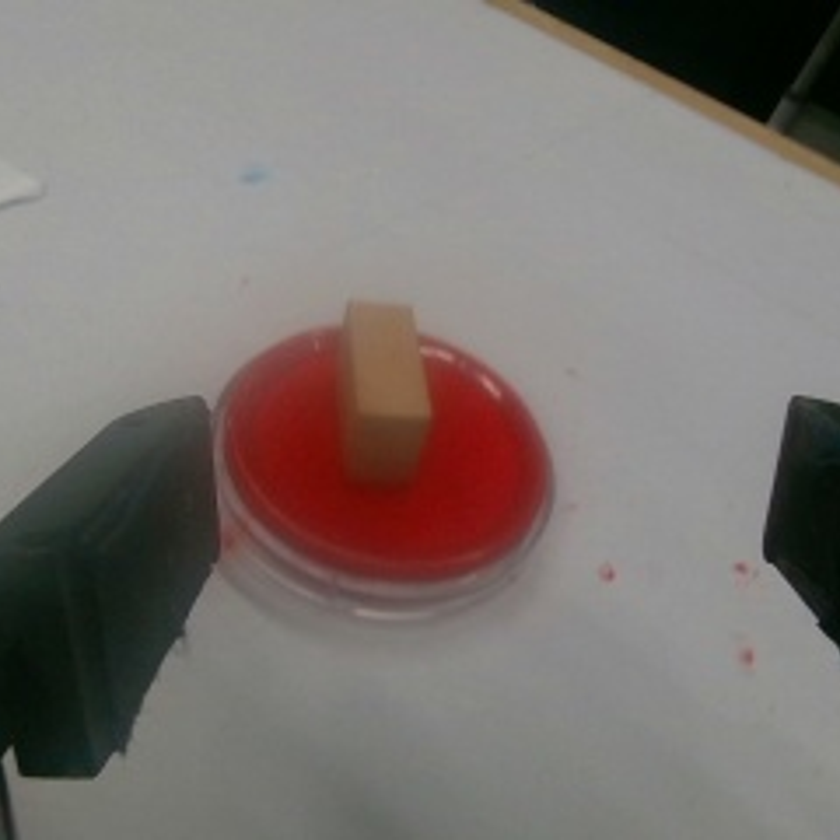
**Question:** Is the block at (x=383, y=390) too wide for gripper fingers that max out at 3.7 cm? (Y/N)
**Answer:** N

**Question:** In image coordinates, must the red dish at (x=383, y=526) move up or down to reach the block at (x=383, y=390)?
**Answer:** up

